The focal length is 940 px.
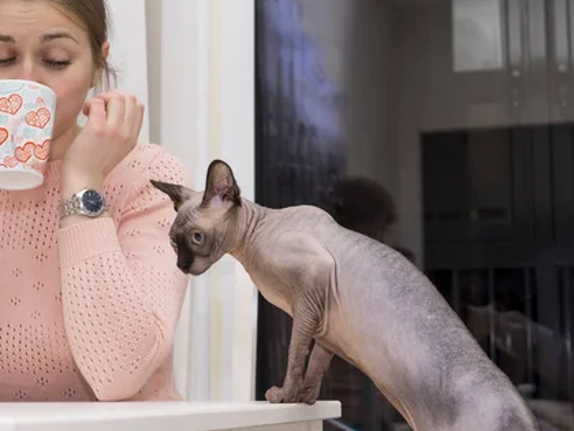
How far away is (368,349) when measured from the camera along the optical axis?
775mm

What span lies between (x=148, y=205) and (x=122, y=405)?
34 cm

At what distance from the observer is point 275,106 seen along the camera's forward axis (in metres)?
1.60

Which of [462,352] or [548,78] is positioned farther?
[548,78]

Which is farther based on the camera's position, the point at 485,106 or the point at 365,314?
the point at 485,106

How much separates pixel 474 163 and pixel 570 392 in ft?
1.25

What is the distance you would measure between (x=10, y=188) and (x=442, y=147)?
84 cm

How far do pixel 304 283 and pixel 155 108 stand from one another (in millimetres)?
797

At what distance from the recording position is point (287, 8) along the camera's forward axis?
63.6 inches

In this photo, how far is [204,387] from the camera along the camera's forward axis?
4.83 ft

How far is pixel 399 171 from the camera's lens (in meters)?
1.52

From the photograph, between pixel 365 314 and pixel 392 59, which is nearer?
pixel 365 314

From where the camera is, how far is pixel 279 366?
1.53 m

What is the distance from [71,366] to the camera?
3.29 ft

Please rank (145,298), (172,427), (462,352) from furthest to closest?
1. (145,298)
2. (462,352)
3. (172,427)

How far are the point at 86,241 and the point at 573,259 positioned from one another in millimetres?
821

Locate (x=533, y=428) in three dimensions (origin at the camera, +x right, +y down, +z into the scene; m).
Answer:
(0.19, 0.16, 0.72)

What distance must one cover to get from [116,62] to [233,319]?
43 cm

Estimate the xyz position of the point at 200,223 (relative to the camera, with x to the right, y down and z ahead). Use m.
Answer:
(-0.08, 0.01, 0.81)

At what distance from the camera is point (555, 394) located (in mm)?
1419

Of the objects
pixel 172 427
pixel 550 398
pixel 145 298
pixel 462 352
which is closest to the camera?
pixel 172 427

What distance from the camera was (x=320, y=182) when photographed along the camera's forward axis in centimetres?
156

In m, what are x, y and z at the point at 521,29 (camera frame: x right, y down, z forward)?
(0.37, -0.30, 1.50)
